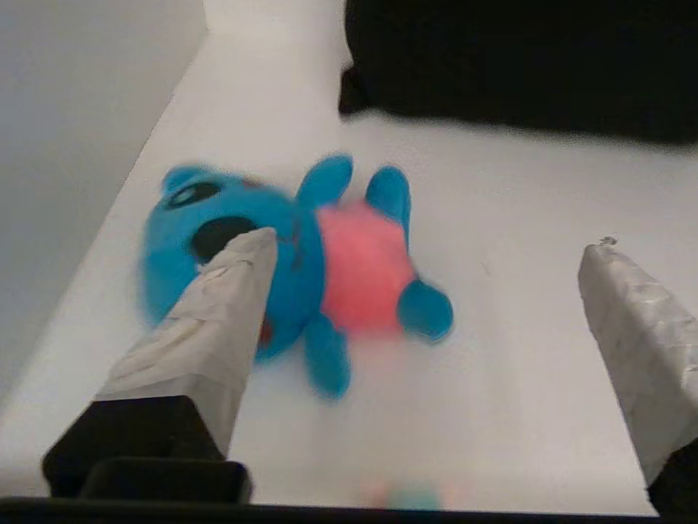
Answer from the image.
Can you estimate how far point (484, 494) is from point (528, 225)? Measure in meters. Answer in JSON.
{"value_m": 0.245}
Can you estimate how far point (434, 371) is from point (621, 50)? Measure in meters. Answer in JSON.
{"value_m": 0.420}
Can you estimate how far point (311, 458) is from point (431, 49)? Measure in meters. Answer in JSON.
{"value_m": 0.399}
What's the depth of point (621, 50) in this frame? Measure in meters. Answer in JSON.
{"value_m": 0.487}
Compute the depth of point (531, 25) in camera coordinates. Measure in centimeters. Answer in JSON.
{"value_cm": 45.9}
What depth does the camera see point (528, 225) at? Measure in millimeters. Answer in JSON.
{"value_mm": 417}
